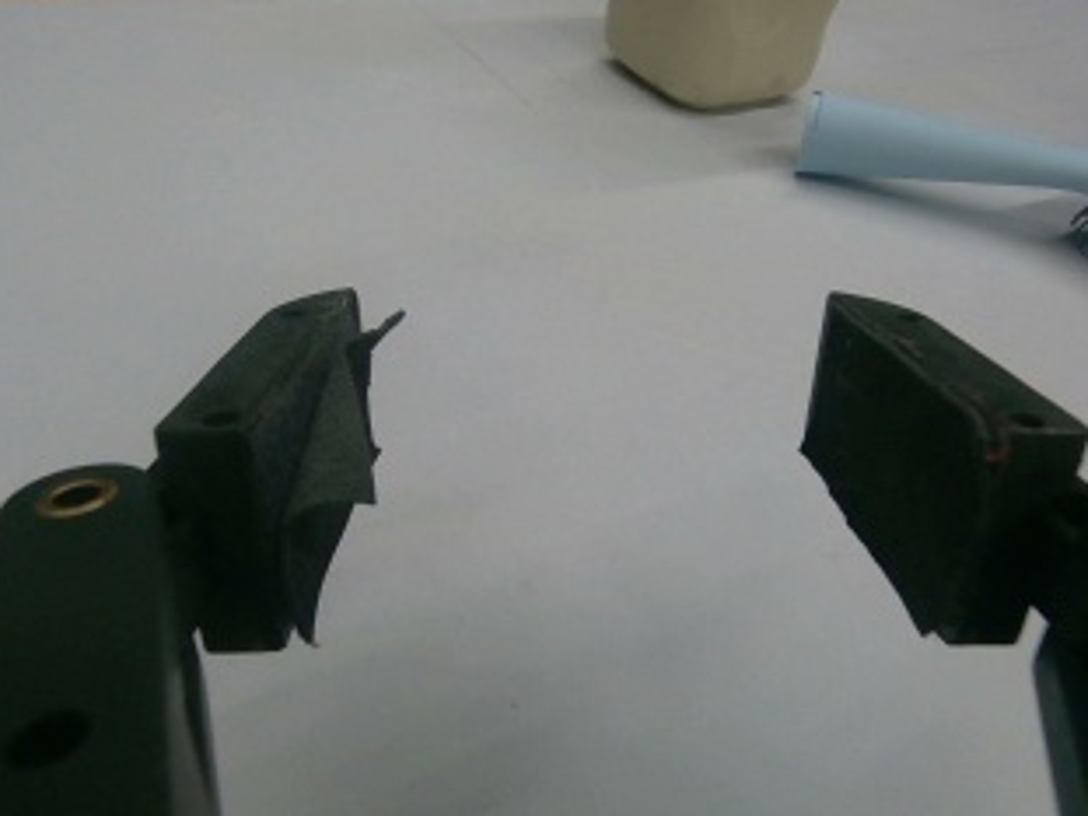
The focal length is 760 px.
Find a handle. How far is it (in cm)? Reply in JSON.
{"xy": [869, 141], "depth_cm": 28.6}
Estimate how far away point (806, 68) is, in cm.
34.5
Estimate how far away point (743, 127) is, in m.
0.335
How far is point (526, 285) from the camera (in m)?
0.229
